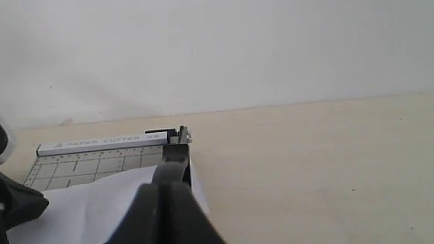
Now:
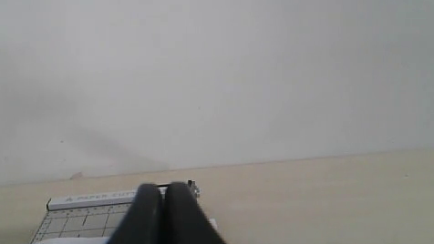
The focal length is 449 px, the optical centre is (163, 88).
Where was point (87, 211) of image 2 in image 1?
[78, 157]
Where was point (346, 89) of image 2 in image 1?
[343, 32]
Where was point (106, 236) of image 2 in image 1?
[97, 184]
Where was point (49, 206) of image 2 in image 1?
[39, 152]
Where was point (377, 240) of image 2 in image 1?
[370, 183]
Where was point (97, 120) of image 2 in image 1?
[86, 65]
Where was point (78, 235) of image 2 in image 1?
[69, 181]
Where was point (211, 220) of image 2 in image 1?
[203, 165]
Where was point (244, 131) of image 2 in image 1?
[238, 76]
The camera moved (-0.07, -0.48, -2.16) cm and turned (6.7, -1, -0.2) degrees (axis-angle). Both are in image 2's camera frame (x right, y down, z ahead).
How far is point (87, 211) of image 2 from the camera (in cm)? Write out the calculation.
Match in image 1: (78, 157)
Lens distortion: small
Corrected for the turn = (78, 157) rotated by (-6.7, 1, 0.2) degrees = (84, 211)
Disparity in x = 84 - 87 = -3 px, too small to triangulate
Depth by eye: about 55.7 cm
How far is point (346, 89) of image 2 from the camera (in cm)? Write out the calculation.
Match in image 1: (343, 32)
Lens distortion: small
Corrected for the turn = (343, 32) rotated by (-6.7, 1, 0.2) degrees = (351, 85)
Disparity in x = 351 - 346 = 5 px, too small to triangulate
Depth by eye: about 65.6 cm
